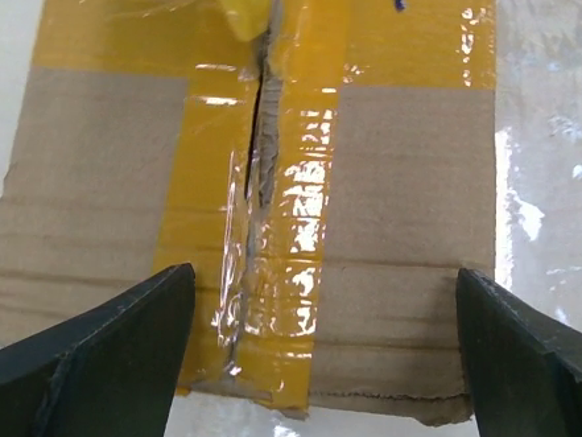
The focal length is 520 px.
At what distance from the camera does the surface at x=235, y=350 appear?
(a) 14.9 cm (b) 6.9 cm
(a) 14.9 cm

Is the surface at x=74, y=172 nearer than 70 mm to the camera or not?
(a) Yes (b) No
(b) No

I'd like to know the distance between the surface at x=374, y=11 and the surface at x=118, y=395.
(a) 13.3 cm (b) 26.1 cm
(a) 13.3 cm

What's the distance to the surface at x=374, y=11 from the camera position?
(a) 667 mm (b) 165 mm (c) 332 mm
(b) 165 mm

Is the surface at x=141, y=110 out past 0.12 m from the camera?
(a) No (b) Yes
(b) Yes

